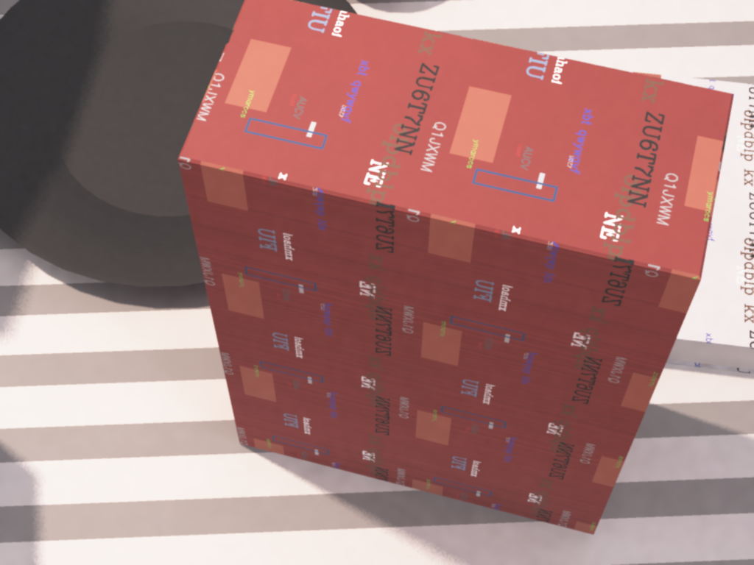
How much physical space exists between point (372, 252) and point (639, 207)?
0.079 metres

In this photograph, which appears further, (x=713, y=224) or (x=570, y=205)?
(x=713, y=224)

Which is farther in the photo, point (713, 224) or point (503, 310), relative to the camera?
point (713, 224)

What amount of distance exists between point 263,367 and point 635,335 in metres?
0.150

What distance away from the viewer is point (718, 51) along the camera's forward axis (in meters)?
0.670

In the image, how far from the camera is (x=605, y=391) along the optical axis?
0.437 metres

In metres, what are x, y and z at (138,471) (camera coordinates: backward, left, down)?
(-0.559, 0.099, 0.078)

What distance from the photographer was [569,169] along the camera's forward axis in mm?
384

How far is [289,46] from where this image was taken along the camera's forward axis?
1.330 ft

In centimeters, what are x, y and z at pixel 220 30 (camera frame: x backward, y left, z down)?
(-67.1, 7.7, -12.5)

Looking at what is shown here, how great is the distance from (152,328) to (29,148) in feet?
0.361

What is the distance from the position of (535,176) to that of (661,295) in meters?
0.048

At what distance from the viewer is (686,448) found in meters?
0.565

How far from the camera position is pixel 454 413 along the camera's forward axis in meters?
0.482

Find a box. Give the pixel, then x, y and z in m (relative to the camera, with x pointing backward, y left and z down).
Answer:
[446, 251], at (-0.390, -0.020, -0.009)

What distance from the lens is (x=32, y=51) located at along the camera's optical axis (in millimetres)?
655

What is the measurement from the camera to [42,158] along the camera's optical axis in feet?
2.061

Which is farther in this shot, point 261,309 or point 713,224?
point 713,224
